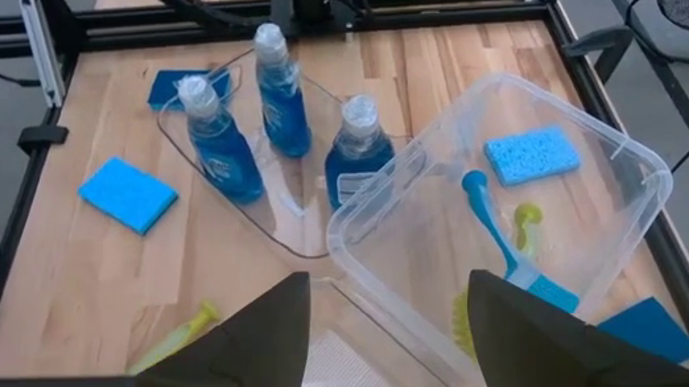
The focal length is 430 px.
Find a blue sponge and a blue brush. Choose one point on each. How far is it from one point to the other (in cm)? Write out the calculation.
Blue sponge: at (123, 190), depth ≈ 51.2 cm
Blue brush: at (475, 186), depth ≈ 46.9 cm
Offset in the image plane ≈ 40.9 cm
Depth offset = 51.2 - 46.9 = 4.3 cm
Straight-line distance = sqrt(offset in the image plane^2 + depth offset^2) = sqrt(40.9^2 + 4.3^2) = 41.1 cm
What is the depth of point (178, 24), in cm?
66.2
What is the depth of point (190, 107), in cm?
38.7
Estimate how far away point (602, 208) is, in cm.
50.7
